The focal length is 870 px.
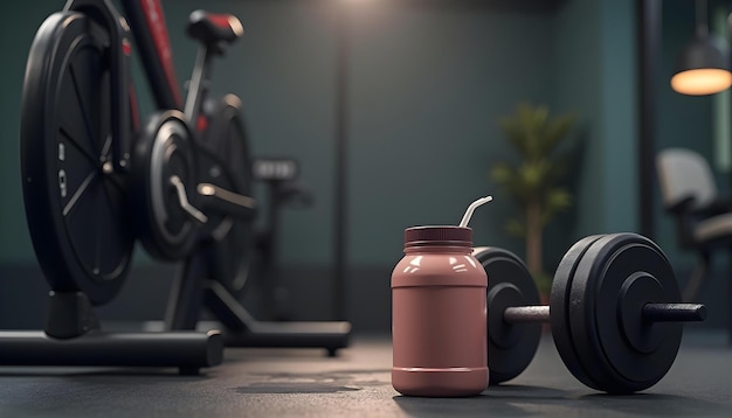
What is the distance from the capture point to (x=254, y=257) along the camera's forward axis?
530 centimetres

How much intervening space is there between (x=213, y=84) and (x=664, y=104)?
314 centimetres

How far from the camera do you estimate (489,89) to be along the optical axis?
6309mm

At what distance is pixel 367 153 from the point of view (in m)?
6.21

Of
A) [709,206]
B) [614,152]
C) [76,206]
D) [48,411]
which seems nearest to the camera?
[48,411]

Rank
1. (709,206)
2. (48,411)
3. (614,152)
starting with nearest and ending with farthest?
(48,411) < (709,206) < (614,152)

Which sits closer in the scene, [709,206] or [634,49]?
[709,206]

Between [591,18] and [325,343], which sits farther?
[591,18]

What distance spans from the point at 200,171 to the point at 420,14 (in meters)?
4.13

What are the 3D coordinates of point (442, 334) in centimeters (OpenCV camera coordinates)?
(12, 19, 131)

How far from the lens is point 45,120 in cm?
174

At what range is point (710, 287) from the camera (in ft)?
19.0

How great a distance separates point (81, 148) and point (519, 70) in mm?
4808

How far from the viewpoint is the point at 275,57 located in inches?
246

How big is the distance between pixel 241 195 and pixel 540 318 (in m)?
1.66

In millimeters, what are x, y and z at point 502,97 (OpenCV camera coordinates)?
(989, -811, 6293)

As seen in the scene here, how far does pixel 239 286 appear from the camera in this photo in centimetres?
297

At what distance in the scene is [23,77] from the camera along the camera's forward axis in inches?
71.4

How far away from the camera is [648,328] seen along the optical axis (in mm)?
1366

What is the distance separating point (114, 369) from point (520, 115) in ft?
13.6

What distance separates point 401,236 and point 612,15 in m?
2.08

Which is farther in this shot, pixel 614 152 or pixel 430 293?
pixel 614 152

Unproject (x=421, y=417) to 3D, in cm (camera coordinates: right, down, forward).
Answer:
(7, 27, 114)
